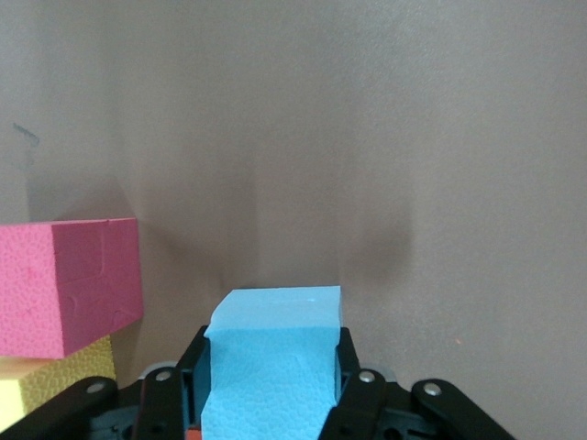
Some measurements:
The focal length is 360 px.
Seen from the camera, the pinkish-red block at (69,285) lies at a depth of 158 millimeters.
Relative to the camera, the surface at (152,357) sits at a depth of 214 millimeters.
Of the light blue block at (271,368) and the surface at (355,82), the one farther from the camera is the surface at (355,82).
